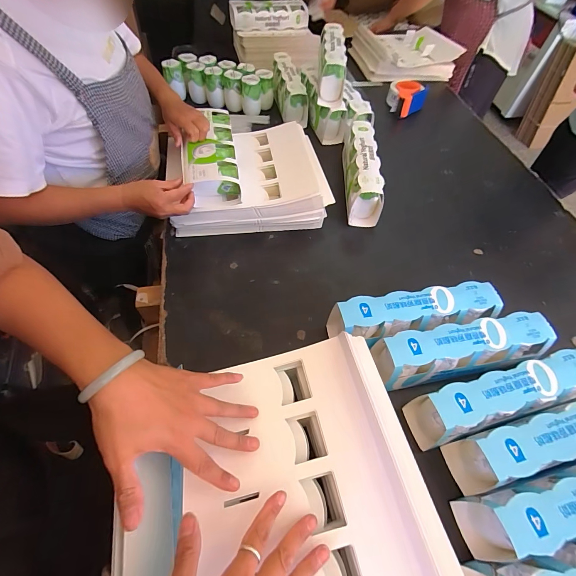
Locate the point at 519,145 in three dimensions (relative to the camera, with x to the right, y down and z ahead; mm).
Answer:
(1674, -1030, 2226)

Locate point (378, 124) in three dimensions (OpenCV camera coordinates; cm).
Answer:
(28.3, -51.1, 95.9)

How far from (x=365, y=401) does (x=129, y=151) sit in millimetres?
601

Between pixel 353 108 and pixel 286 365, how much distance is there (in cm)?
72.1

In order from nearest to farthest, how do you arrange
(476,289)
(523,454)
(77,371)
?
(77,371), (523,454), (476,289)

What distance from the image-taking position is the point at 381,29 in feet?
4.191

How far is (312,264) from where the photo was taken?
0.637 m

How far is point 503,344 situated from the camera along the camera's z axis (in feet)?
1.478

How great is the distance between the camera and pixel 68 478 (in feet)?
1.299

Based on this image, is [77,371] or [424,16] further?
[424,16]

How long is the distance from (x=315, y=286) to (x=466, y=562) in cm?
44.7

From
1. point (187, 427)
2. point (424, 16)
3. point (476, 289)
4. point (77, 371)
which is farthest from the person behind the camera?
point (424, 16)

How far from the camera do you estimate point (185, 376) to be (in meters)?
0.327

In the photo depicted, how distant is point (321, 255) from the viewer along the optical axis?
2.148 feet

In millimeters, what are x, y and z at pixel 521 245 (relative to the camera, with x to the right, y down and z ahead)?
(532, -97, 701)

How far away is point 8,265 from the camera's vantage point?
0.288 meters

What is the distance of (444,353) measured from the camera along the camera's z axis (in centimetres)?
44.1

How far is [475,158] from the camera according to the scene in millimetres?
853

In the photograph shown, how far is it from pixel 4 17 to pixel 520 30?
4.908 feet

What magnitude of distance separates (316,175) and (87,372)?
28.39 inches

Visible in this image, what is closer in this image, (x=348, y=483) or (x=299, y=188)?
(x=348, y=483)

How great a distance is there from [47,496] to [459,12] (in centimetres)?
177.2

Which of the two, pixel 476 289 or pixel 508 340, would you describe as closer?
pixel 508 340
